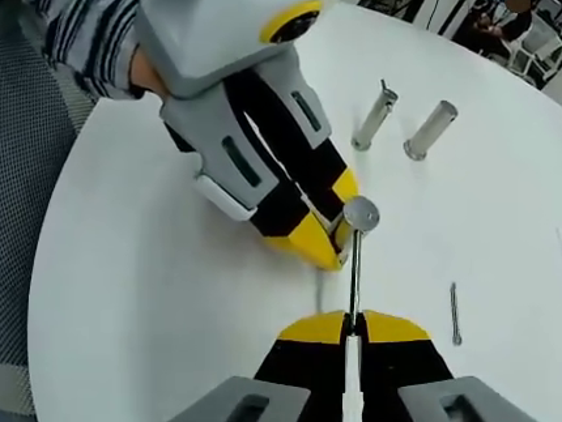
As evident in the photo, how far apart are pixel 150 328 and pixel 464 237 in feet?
0.847

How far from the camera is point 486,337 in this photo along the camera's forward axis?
16.6 cm

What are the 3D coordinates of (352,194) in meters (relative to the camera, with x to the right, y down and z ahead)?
(0.042, -0.010, 0.159)

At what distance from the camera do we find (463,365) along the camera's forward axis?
15.6cm

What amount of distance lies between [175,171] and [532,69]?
351.8 centimetres

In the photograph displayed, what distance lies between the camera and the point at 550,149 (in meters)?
0.322

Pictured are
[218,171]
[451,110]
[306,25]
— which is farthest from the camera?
[451,110]

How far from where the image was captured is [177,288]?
0.165 metres

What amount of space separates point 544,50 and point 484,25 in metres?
1.212

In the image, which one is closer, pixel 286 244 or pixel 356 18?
pixel 286 244

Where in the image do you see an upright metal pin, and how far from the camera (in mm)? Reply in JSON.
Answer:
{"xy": [361, 214], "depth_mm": 132}

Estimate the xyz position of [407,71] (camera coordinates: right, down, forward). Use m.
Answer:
(0.167, -0.194, 0.318)

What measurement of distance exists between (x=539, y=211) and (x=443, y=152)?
17.0 centimetres

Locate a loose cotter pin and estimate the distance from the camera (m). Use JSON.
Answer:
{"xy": [454, 312], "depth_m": 0.175}

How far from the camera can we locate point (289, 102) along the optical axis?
0.141 meters

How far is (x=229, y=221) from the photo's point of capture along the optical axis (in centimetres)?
19.0

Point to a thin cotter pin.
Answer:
(356, 271)

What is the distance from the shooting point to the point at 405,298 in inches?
7.04

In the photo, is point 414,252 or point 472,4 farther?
point 472,4

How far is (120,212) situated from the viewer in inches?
7.09
